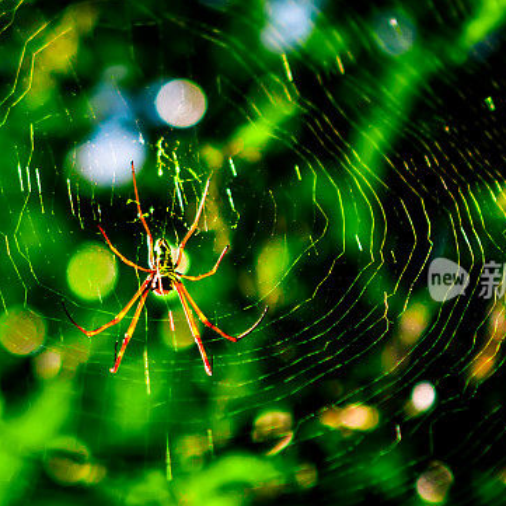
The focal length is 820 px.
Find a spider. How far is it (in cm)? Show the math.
Location: (163, 285)
Opposite edges: (132, 164), (210, 374)
Size in pixels = sqrt((210 - 132)^2 + (374 - 164)^2) = 224 px
Actual size ≈ 4.2 cm
Depth = focal length * actual size / size in pixels = 820 * 4.2 / 224 = 15.4 cm
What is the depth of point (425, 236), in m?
0.128
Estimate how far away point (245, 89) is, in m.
0.126
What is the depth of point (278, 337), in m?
0.141
